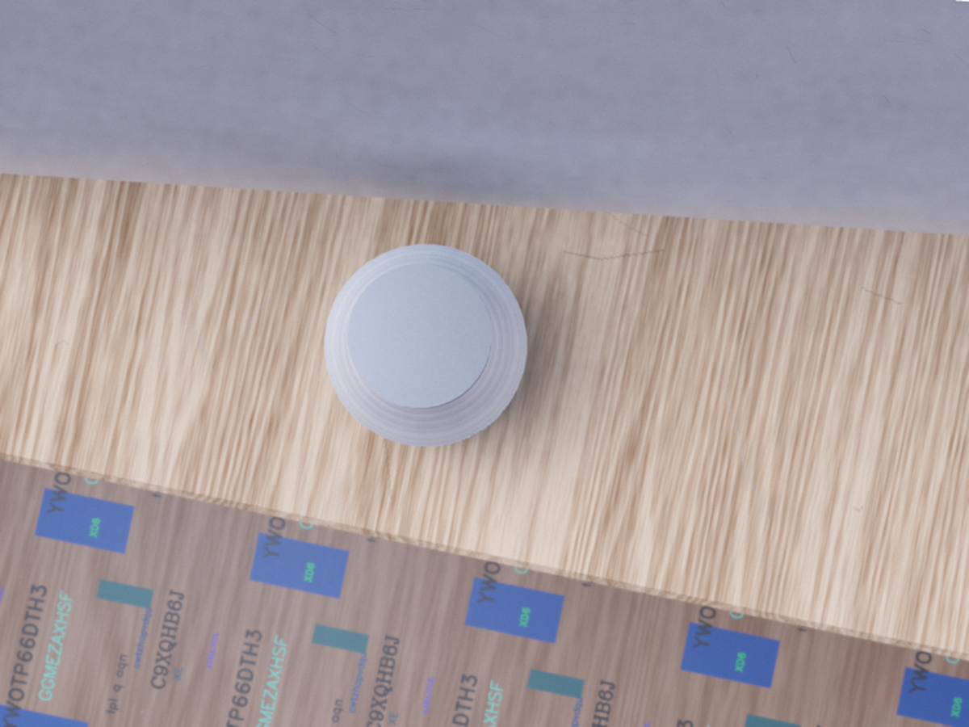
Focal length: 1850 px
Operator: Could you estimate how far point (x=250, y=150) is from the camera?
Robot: 44.2 cm.
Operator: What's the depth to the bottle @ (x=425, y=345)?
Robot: 38.6 cm.
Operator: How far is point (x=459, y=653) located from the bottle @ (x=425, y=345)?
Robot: 109.3 cm.
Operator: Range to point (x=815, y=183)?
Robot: 43.7 cm.
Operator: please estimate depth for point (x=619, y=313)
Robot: 51.5 cm.
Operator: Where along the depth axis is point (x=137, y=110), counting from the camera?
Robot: 39.4 cm.
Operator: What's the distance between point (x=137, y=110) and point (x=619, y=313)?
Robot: 17.0 cm.
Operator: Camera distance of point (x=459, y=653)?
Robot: 145.4 cm.
